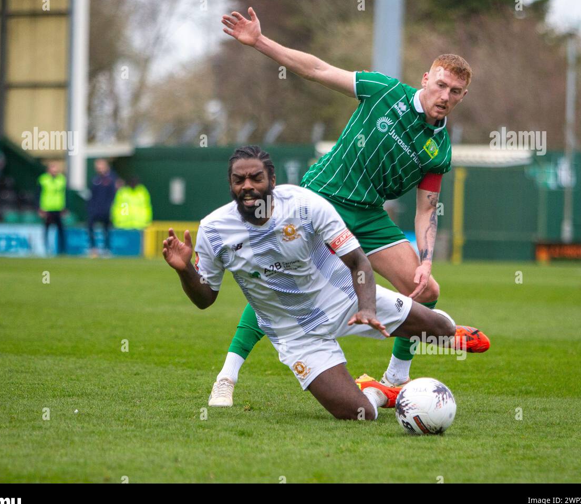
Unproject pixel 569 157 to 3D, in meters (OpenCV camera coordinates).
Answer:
(8.63, -2.92, 31.16)

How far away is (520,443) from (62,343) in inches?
197

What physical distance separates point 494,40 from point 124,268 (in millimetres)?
27468

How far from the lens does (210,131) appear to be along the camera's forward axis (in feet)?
119

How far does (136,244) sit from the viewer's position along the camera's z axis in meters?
27.5

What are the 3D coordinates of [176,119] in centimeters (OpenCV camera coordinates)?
(-535, -618, 4699)

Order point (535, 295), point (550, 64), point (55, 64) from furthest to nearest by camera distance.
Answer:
point (550, 64)
point (55, 64)
point (535, 295)

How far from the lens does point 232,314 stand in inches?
486

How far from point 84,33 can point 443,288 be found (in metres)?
18.4

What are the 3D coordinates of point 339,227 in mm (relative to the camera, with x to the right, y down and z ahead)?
(277, -141, 5672)

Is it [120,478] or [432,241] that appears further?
[432,241]

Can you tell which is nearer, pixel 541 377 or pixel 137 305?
pixel 541 377

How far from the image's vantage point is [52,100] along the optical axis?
104 feet

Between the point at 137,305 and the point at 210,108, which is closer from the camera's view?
the point at 137,305

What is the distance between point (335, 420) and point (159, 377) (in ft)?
6.32

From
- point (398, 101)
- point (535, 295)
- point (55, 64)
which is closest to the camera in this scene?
point (398, 101)

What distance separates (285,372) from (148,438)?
9.54ft

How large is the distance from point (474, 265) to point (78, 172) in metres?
12.7

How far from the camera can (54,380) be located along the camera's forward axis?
695 centimetres

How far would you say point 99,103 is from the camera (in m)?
45.8

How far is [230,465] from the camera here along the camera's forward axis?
4527 millimetres

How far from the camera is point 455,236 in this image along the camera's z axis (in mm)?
30362

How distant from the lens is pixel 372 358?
8695 mm
